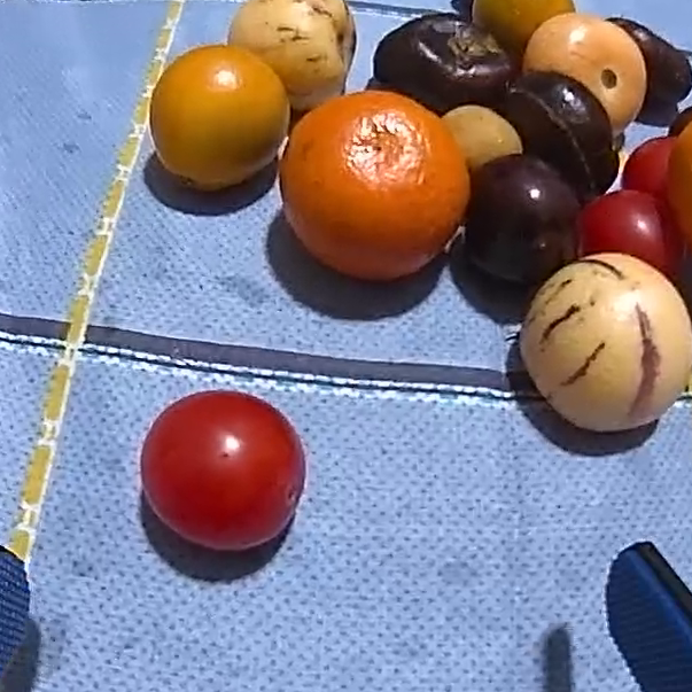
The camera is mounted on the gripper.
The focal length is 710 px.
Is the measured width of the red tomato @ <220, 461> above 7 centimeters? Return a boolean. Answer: false
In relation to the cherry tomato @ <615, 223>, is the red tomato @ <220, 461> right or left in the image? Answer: left
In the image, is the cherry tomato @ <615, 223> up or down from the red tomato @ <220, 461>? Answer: up
